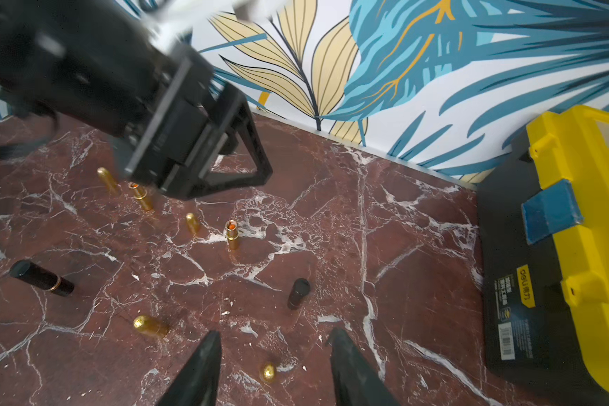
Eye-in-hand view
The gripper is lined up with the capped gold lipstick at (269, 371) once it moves 1 centimetre to the left and 16 centimetres down.
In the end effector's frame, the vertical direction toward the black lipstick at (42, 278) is down.
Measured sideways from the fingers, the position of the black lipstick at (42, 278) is 28 centimetres to the left.
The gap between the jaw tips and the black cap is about 19 centimetres.
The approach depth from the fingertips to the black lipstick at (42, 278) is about 15 centimetres.
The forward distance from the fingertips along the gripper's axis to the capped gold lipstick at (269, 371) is 8 centimetres.
